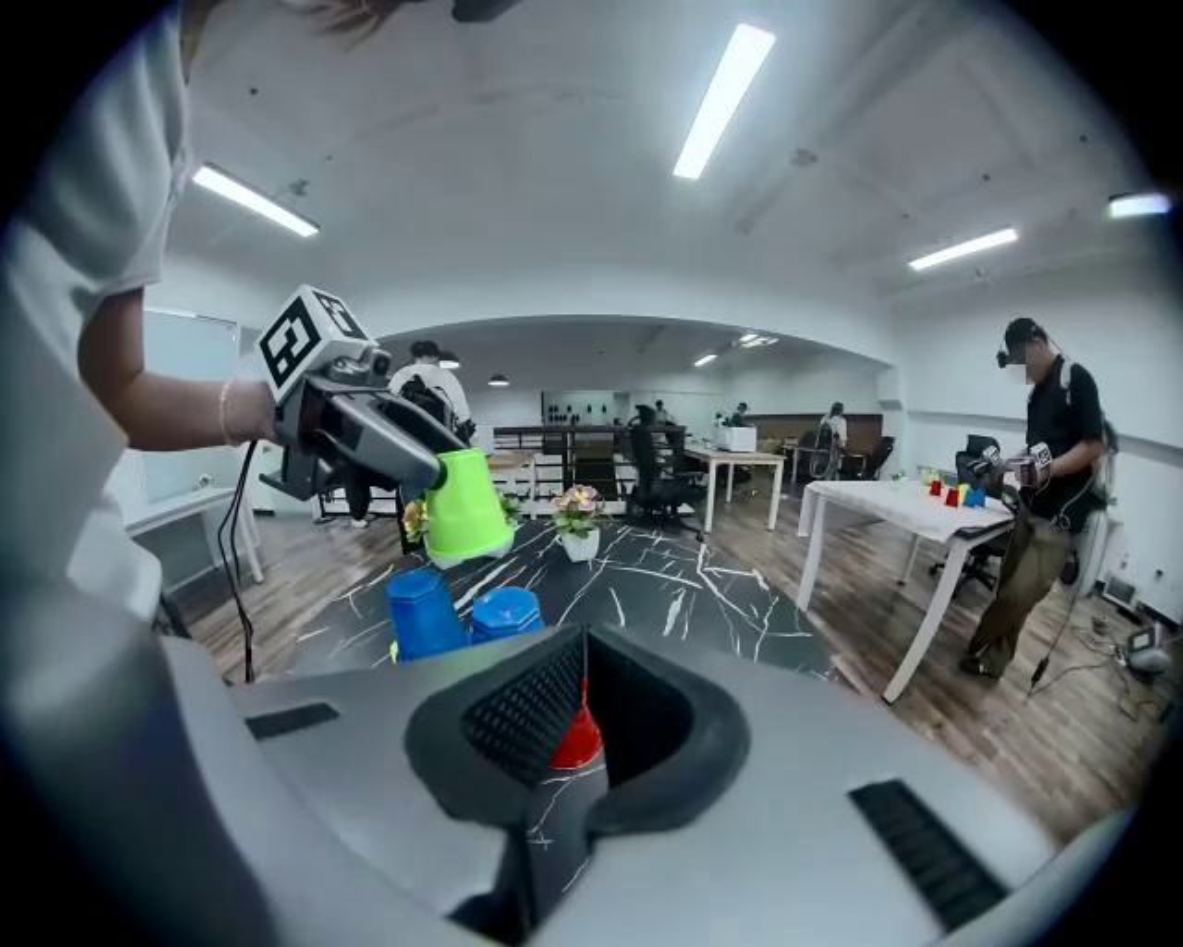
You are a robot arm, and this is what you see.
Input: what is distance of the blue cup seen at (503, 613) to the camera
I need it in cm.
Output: 17.3 centimetres
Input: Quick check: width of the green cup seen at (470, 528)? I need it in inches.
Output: 2.1 inches
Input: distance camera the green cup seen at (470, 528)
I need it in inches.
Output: 7.8 inches
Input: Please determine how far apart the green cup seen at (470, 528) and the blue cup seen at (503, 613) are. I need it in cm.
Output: 6.7 centimetres
